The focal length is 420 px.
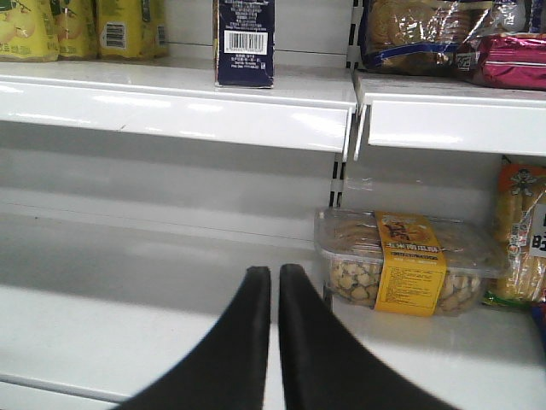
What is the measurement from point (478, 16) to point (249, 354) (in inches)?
19.72

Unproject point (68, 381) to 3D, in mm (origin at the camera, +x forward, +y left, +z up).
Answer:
(436, 210, -195)

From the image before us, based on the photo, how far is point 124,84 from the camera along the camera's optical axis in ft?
1.008

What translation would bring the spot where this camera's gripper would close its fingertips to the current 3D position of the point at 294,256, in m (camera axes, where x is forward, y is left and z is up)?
(0.568, -0.034, -0.077)

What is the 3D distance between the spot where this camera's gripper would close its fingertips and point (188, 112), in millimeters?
203

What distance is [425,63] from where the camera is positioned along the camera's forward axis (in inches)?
19.09

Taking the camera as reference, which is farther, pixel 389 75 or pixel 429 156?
pixel 429 156

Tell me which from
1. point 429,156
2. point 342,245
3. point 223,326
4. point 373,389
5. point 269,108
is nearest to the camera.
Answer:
point 373,389

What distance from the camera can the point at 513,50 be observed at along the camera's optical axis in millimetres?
329

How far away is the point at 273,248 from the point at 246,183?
119 millimetres

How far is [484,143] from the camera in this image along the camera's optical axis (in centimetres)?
25.7

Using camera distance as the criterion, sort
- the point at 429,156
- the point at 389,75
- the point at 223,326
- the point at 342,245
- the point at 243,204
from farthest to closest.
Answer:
the point at 243,204 > the point at 429,156 > the point at 342,245 > the point at 389,75 > the point at 223,326

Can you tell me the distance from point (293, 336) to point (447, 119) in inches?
8.56

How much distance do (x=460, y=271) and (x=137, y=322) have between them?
0.395m

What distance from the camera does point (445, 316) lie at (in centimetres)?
55.6

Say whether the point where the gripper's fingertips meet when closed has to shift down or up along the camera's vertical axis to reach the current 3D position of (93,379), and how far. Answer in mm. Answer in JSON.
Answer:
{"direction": "down", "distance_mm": 164}

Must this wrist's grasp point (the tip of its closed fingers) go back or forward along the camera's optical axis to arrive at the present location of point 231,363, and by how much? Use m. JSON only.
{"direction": "back", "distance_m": 0.049}

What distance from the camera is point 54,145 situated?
72.4 centimetres

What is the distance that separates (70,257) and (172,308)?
219 millimetres

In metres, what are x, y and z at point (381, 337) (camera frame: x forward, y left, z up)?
(0.513, -0.130, -0.177)

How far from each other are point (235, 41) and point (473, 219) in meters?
0.488

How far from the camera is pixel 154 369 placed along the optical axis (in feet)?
1.490

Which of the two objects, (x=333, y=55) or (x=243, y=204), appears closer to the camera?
(x=333, y=55)

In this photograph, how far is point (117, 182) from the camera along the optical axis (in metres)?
0.725

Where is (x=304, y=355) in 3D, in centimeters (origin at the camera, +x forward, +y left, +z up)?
(7.4, -0.5, -2.8)

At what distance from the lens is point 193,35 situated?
0.616 metres

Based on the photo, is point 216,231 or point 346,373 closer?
point 346,373
